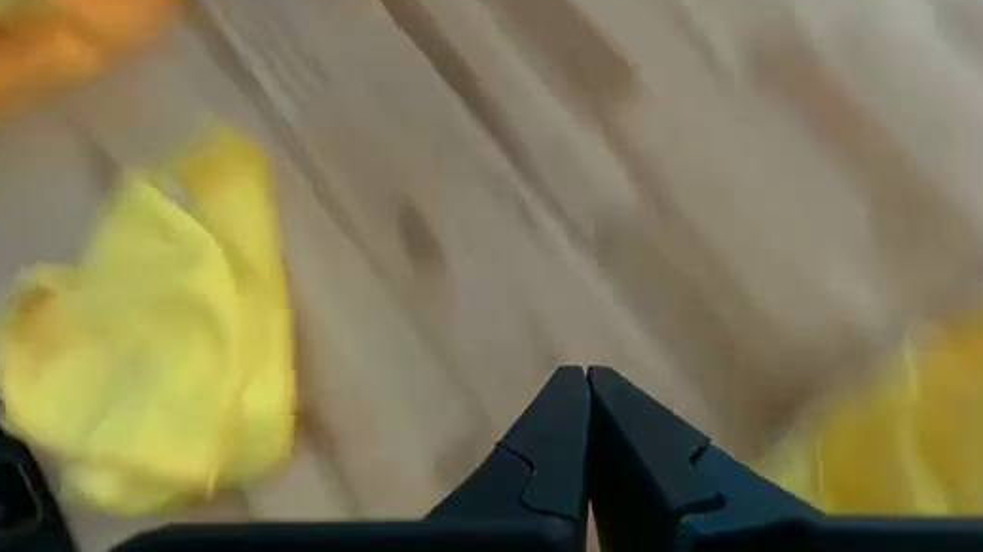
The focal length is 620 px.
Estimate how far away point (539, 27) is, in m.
0.35
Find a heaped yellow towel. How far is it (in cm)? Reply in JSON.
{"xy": [145, 340], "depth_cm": 30.1}
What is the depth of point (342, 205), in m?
0.35
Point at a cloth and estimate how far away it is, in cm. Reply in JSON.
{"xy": [35, 12], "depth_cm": 36.9}
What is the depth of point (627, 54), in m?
0.34
